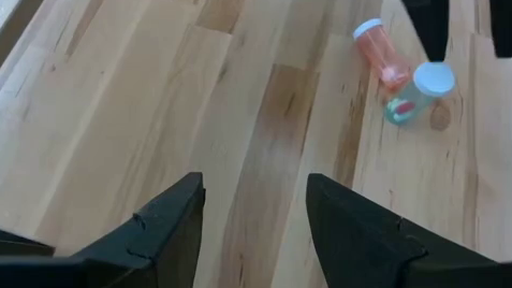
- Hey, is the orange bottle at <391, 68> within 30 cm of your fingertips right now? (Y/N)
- Y
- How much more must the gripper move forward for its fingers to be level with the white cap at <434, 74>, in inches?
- About 5.7 in
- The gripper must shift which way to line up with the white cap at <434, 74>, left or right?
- Right
